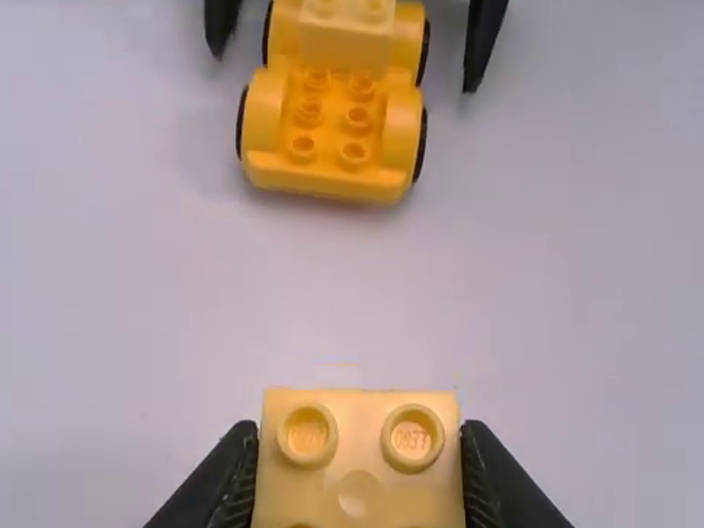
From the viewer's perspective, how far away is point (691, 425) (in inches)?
6.62

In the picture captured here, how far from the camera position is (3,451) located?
0.145 metres

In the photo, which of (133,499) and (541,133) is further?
(541,133)

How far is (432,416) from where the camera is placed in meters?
0.092

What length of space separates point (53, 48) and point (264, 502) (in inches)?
8.21

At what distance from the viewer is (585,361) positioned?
0.575 ft

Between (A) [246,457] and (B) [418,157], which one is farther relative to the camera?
(B) [418,157]

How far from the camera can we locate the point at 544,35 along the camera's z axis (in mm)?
257

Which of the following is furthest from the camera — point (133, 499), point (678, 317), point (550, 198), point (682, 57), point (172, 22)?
point (682, 57)

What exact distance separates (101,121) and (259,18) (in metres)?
0.084

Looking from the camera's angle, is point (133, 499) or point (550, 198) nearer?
point (133, 499)

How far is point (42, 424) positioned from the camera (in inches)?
5.87

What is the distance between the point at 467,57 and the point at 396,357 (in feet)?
0.383

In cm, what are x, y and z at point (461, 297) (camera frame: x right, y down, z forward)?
(3.5, 1.1, 18.2)

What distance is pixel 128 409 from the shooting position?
0.154 m

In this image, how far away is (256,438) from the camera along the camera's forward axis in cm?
8.9

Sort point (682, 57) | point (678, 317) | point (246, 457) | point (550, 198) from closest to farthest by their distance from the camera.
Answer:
point (246, 457) < point (678, 317) < point (550, 198) < point (682, 57)

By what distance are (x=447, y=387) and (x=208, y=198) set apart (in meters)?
0.099

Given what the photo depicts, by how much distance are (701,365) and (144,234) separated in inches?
7.14

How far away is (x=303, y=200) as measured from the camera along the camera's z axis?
195mm

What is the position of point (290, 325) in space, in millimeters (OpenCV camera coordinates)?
(-19, 18, 171)

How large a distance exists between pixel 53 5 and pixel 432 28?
163 mm

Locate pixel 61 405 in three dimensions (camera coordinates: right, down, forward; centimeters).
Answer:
(-7.8, 3.8, 15.2)
